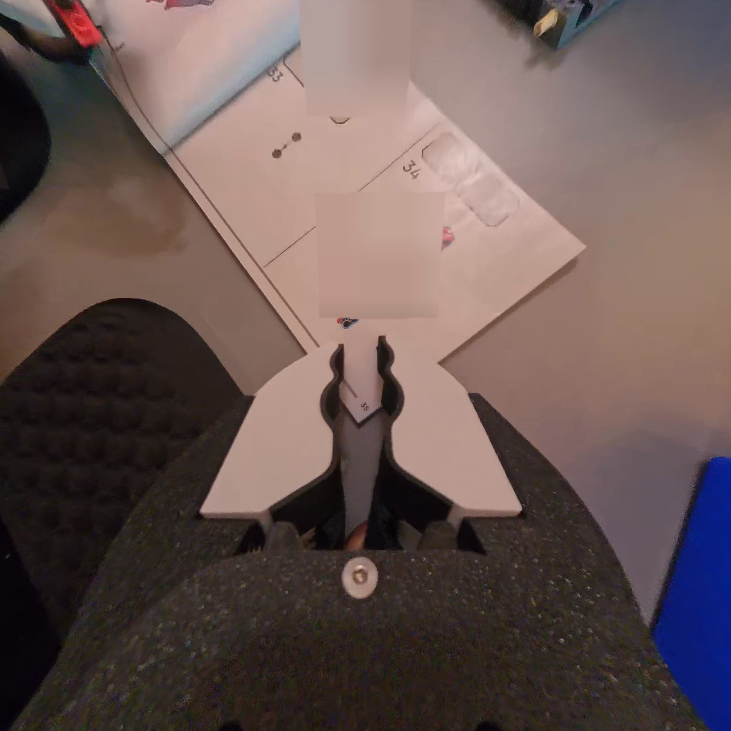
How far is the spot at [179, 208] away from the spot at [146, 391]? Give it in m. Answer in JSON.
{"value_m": 0.105}

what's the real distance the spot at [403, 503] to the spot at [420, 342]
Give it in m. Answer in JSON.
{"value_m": 0.087}

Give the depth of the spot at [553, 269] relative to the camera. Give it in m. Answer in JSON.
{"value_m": 0.140}

